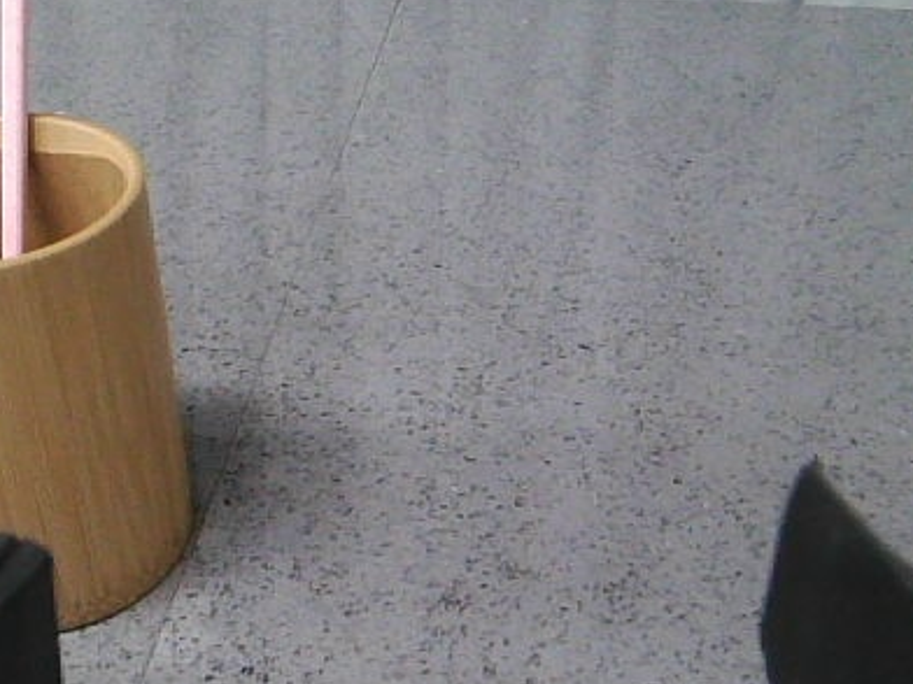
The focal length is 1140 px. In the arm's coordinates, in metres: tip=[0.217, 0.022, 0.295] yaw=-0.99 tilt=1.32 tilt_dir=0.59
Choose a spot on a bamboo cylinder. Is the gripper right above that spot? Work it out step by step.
Bamboo cylinder: at (24, 385)
Spot straight below the gripper: below the image
Offset right in the image ≈ -0.097 m
Offset up in the image ≈ 0.145 m
Image right, in the arm's axes = (cos(yaw), sin(yaw)) = (cos(-0.99), sin(-0.99)) = (0.549, -0.836)
Image up, in the arm's axes = (-sin(yaw), cos(yaw)) = (0.836, 0.549)
Move = offset right × image right + offset up × image up = -0.097 × (0.549, -0.836) + 0.145 × (0.836, 0.549) = (0.068, 0.161) m
Goal = tip + move = (0.217, 0.022) + (0.068, 0.161) = (0.285, 0.183) m
Length of the move = √(0.068² + 0.161²) = 0.175 m
Lined up (within 0.02 m)? 0.175 ≥ 0.02, so no
